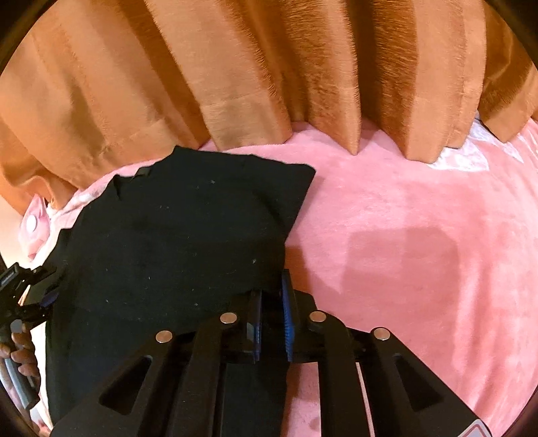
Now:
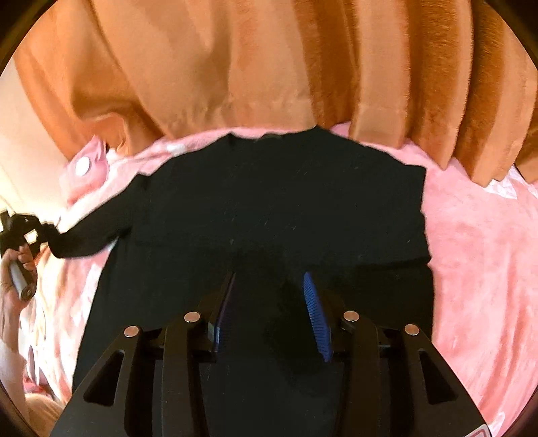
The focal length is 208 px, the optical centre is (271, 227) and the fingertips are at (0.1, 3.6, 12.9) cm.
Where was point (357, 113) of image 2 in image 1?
[204, 118]
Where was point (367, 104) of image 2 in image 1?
[209, 103]
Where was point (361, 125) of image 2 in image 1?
[217, 129]
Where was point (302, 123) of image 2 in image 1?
[165, 148]
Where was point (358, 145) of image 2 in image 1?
[216, 154]
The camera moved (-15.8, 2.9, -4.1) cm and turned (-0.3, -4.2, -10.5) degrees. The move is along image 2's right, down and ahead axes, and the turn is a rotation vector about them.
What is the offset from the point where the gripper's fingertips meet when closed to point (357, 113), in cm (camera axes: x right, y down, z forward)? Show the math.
Same point in image 1: (204, 118)
Lens distortion: too large to triangulate
Depth by eye ≈ 24.3 cm
Right of the camera ≈ 12.1 cm
Down from the camera ≈ -16.1 cm
Offset = (right, down, depth) - fingertips = (12.1, -16.1, 24.3) - (0.1, 3.6, 12.9) = (12.0, -19.7, 11.4) cm
Would closing now pinch that exact spot? no
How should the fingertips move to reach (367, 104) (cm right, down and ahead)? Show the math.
Same point in image 1: (209, 103)
Lens distortion: too large to triangulate
Depth by eye ≈ 22.4 cm
Right of the camera ≈ 13.0 cm
Down from the camera ≈ -16.7 cm
Offset = (right, down, depth) - fingertips = (13.0, -16.7, 22.4) - (0.1, 3.6, 12.9) = (12.9, -20.3, 9.5) cm
Would closing now pinch that exact spot? no
